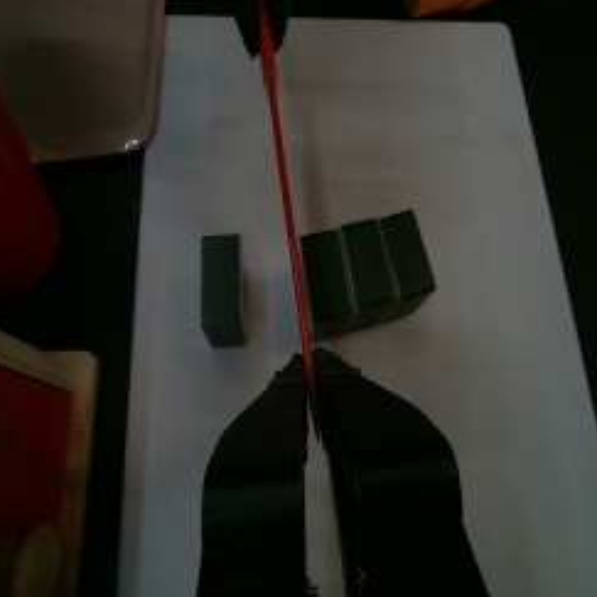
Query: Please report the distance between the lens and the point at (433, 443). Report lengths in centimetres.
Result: about 7.5 cm
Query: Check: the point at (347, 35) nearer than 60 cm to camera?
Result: yes
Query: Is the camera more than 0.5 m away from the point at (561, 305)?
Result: no
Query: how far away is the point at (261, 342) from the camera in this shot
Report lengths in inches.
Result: about 8.5 in
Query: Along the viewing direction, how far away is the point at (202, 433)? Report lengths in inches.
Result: about 8.0 in
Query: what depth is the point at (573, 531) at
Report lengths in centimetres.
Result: about 19.6 cm
